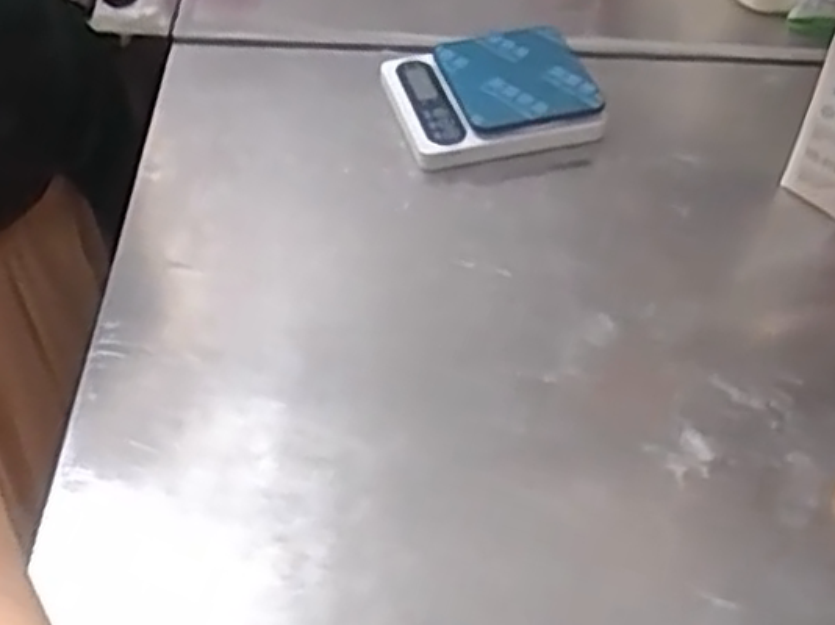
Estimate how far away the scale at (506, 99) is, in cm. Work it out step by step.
Opposite edges: (395, 117), (595, 81)
Actual size ≈ 18.2 cm
Size in the image = √((595 − 395)² + (117 − 81)²) = 203 px
Focal length ≈ 1030 px
Distance from the camera = focal length × actual size ÷ size in the image = 1030 × 18.2 ÷ 203 = 92.3 cm
